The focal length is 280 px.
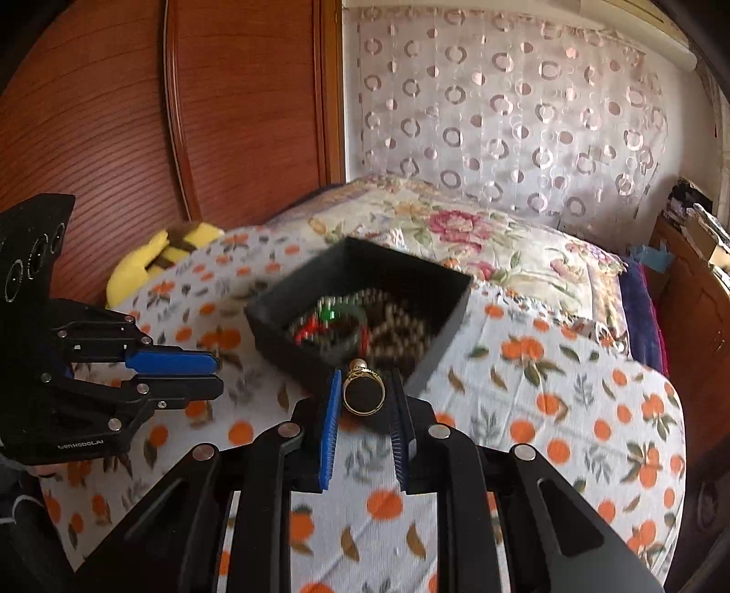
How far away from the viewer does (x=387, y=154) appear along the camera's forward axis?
1971mm

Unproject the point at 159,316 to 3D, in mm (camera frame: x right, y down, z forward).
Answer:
(-241, 11, 268)

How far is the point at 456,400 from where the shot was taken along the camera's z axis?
0.628 feet

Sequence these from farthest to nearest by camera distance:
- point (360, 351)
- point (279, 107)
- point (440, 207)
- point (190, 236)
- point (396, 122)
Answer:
point (396, 122), point (440, 207), point (279, 107), point (190, 236), point (360, 351)

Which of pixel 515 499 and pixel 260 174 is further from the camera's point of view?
pixel 260 174

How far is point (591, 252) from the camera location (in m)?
0.897

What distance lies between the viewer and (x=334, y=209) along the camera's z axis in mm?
1013

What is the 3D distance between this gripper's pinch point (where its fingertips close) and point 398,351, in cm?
6.8

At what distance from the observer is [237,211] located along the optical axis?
934 millimetres

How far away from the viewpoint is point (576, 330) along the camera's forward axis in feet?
1.867

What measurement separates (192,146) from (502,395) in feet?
3.250

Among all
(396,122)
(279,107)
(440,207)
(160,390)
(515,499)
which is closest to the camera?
(515,499)

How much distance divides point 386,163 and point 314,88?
1.143 meters

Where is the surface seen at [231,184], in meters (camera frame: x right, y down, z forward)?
(-0.477, -0.442, 0.862)

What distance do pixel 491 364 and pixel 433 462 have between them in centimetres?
16.7

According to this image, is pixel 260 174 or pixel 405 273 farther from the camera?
pixel 260 174

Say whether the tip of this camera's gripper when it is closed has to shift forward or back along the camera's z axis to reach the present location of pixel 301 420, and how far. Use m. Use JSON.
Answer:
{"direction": "back", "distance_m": 0.044}

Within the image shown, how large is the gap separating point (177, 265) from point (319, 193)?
98.8cm

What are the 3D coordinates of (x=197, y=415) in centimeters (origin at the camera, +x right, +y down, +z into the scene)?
(-13.1, 8.4, 18.1)

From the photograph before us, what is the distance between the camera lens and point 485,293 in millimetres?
715

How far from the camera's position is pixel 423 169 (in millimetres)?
1907

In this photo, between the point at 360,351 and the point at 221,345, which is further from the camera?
the point at 221,345

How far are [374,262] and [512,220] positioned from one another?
3.589 feet

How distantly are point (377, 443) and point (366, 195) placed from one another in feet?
3.771

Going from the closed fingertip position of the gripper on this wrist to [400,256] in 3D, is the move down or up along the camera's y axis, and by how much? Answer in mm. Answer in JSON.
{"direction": "up", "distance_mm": 81}

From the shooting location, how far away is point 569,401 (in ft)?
0.578

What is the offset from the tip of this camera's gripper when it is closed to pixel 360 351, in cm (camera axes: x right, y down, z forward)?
(-0.4, -0.6, 6.6)
